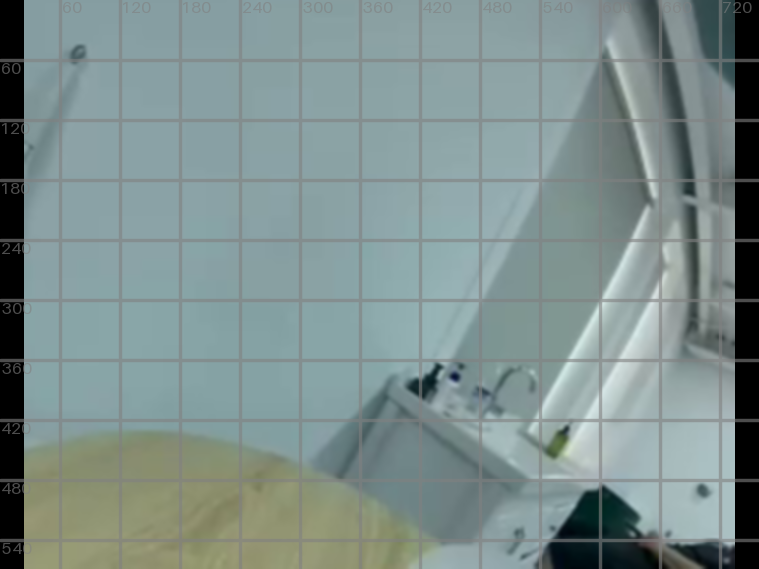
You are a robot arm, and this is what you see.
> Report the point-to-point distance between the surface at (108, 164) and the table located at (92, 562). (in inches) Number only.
23.3
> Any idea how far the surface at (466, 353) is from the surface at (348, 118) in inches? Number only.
37.7
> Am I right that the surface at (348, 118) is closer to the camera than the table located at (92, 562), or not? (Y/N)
N
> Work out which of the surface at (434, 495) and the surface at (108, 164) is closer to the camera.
surface at (108, 164)
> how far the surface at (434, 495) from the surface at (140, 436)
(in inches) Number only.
30.2
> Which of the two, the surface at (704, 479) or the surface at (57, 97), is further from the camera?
surface at (704, 479)
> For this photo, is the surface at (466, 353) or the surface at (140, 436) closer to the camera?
surface at (140, 436)
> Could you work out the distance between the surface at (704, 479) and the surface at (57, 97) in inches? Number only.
208.4
